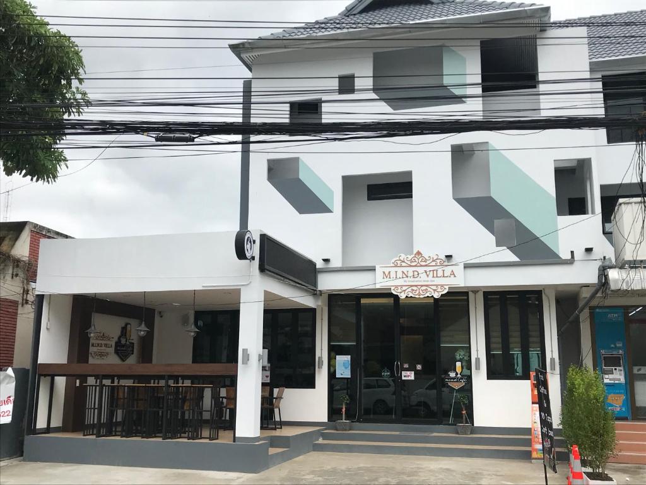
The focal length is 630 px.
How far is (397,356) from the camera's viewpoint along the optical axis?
49.3 ft

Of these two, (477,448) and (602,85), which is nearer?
(477,448)

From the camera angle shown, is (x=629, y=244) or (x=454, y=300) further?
(x=454, y=300)

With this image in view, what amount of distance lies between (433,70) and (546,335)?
6.96 m

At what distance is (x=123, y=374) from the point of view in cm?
1228

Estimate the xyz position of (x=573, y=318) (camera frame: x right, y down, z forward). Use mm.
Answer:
(5334, 1617, 13438)

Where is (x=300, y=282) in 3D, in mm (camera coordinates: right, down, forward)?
(-486, 870, 13719)

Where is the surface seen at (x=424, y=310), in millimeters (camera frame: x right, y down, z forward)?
(2447, 1629, 15172)

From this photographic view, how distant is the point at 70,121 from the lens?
9.69 metres

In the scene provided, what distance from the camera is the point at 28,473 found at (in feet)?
36.0

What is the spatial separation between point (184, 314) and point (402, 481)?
8336 millimetres

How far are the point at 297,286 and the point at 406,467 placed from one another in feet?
14.4

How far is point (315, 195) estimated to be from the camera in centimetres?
1559

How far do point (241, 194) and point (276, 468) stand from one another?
305 inches

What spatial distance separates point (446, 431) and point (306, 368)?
144 inches

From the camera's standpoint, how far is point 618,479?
10750mm

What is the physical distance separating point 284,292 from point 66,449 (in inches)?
203

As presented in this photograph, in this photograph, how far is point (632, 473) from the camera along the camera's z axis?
11406mm

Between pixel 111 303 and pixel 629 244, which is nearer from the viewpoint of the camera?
pixel 629 244

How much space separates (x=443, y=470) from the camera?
11.5 metres

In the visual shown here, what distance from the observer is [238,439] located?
11266 millimetres
